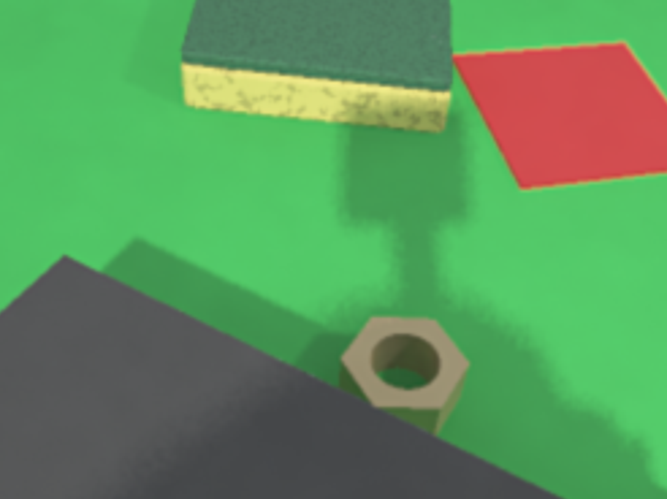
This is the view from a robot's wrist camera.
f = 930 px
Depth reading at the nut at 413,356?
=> 27.9cm.
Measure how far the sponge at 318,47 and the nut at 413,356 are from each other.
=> ~13.4cm
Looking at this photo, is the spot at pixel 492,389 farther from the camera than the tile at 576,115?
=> no
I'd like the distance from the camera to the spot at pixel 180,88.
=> Maybe 37.3cm.
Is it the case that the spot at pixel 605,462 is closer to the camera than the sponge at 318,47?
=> yes
